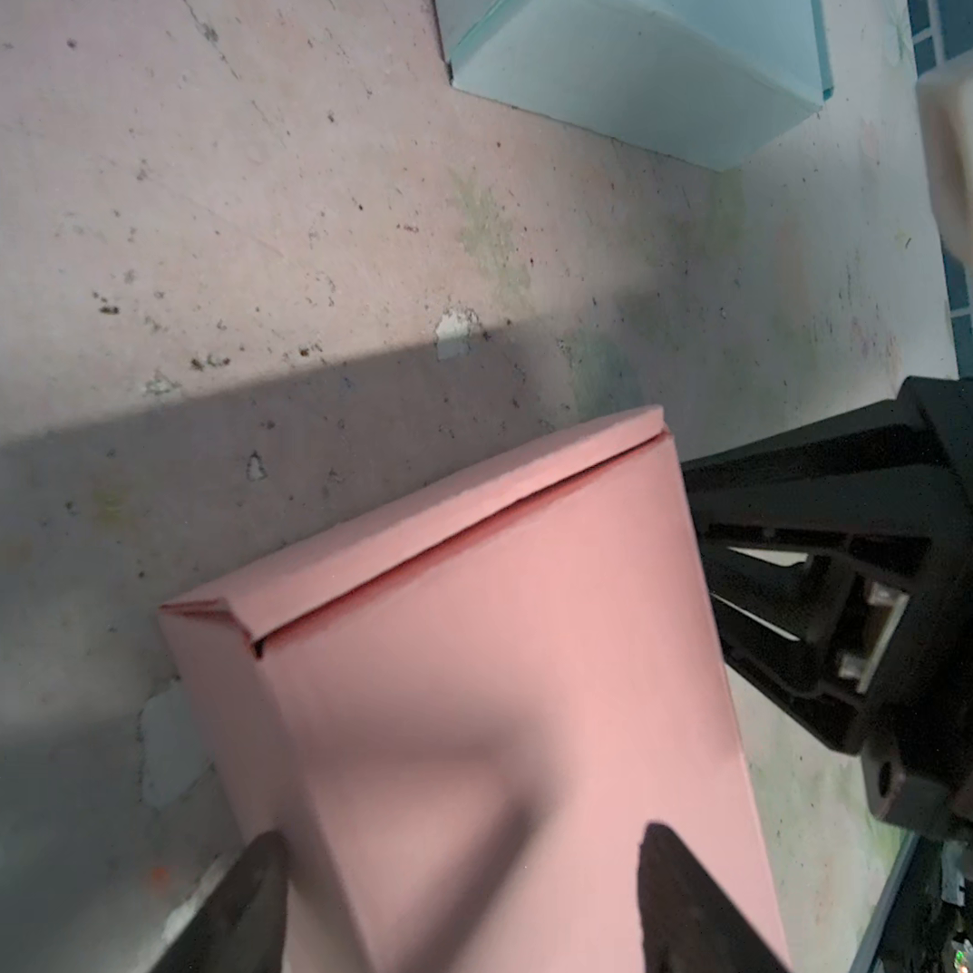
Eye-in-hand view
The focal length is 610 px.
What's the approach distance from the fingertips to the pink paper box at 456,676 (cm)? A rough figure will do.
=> 1 cm.
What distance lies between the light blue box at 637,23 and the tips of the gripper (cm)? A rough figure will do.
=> 18 cm.
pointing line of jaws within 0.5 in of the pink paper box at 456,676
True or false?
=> False.
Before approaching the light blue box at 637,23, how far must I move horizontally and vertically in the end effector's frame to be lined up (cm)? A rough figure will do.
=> Right: 5 cm, up: 12 cm.
